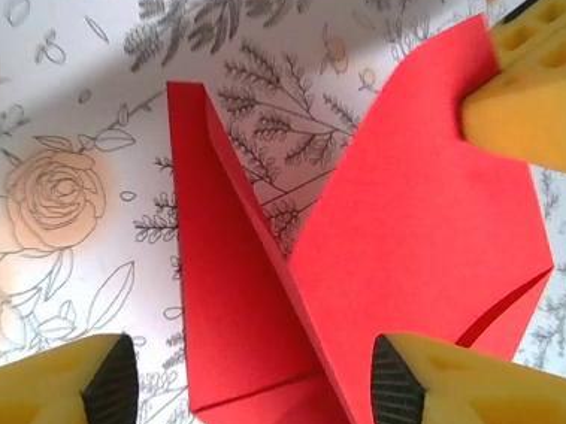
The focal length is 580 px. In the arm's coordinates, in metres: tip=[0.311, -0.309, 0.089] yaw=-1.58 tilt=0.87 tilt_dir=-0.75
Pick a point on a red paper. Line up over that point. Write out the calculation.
Red paper: at (423, 242)
Where the gripper would land: (75, 314)
Error right in the picture ~ 0.091 m
Error up in the picture ~ 0.017 m
Picture right, in the arm's axes = (cos(yaw), sin(yaw)) = (cos(-1.58), sin(-1.58)) = (-0.009, -1.000)
Picture up, in the arm's axes = (-sin(yaw), cos(yaw)) = (1.000, -0.009)
Move = error right * picture right + error up * picture up = 0.091 * (-0.009, -1.000) + 0.017 * (1.000, -0.009) = (0.016, -0.091) m
New position = tip + move = (0.311, -0.309) + (0.016, -0.091) = (0.327, -0.400) m
Length of the move = sqrt(0.016**2 + (-0.091)**2) = 0.092 m
Lined up to begin with (within 0.02 m)? 0.092 >= 0.02, so no
